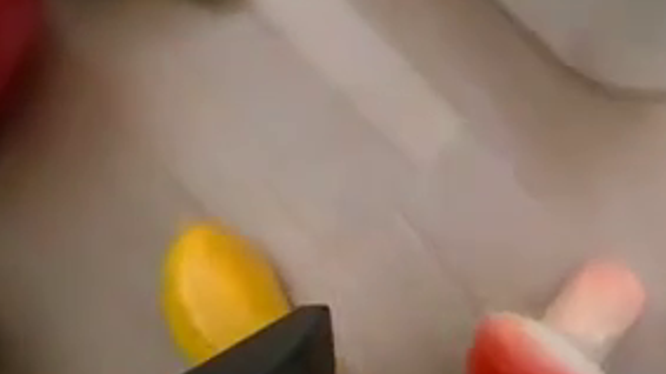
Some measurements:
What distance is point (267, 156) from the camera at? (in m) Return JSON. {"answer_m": 0.150}
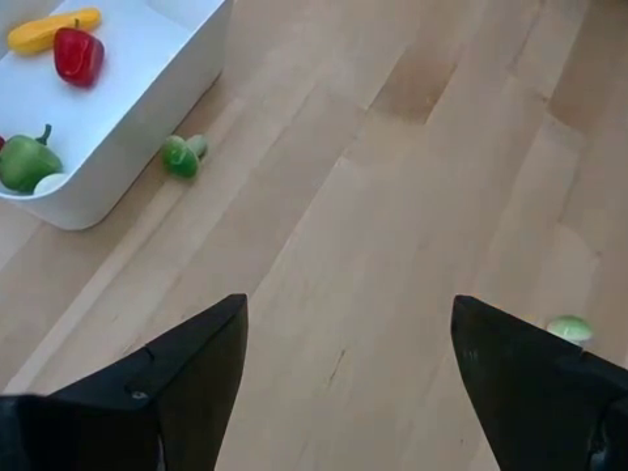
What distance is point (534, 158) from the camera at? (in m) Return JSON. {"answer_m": 0.374}
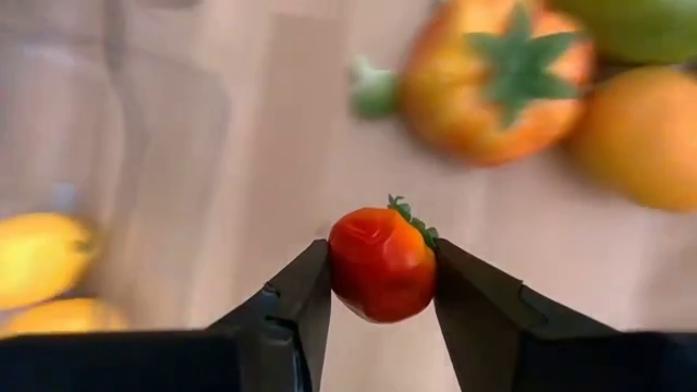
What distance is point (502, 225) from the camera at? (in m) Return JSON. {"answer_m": 0.205}
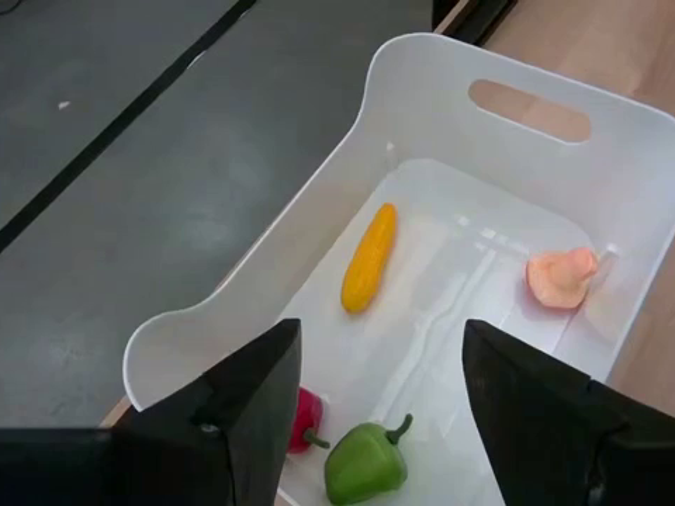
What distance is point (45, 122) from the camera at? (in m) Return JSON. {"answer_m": 1.554}
